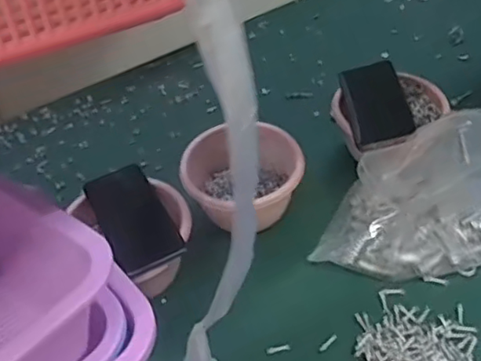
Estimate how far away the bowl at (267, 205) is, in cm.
76.0
